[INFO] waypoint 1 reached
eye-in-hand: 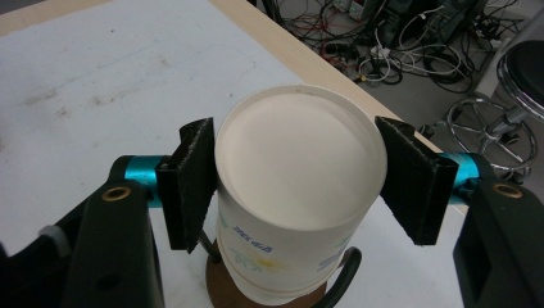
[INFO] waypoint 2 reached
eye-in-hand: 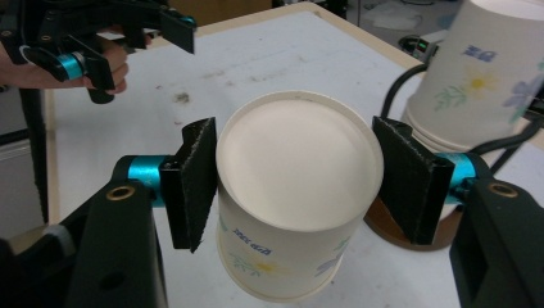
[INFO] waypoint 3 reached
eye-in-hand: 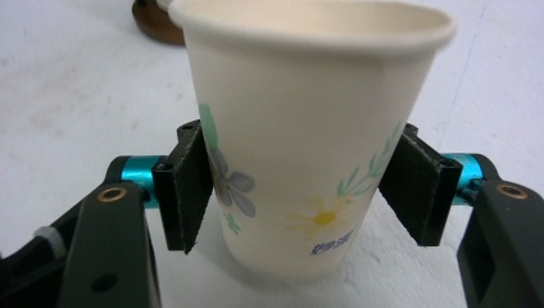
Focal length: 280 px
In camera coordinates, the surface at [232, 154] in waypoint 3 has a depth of 6.4 cm.
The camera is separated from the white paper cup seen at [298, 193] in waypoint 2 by 8.4 cm.
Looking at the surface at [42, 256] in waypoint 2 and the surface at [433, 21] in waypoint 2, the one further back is the surface at [433, 21] in waypoint 2.
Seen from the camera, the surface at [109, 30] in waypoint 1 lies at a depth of 40.2 cm.
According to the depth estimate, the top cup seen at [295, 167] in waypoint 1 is 9.1 cm from the camera.
